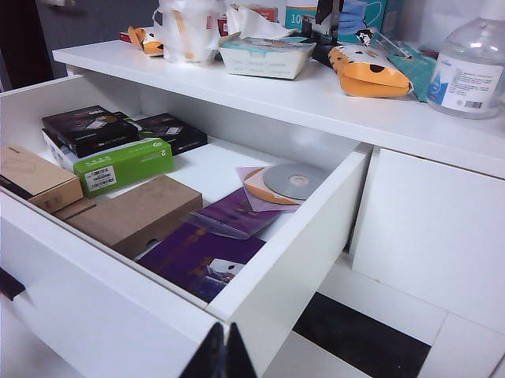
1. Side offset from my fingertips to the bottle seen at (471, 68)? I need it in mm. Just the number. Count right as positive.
+239
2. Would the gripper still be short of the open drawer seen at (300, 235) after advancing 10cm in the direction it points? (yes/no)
yes
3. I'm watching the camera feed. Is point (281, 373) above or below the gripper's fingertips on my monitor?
below
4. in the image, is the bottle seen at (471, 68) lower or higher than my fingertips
higher
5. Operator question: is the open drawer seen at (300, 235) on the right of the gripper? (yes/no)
yes
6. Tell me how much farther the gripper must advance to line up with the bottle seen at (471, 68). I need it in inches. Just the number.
13.9
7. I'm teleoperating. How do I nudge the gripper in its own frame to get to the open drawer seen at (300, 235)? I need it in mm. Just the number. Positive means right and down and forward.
(+42, +114, +180)
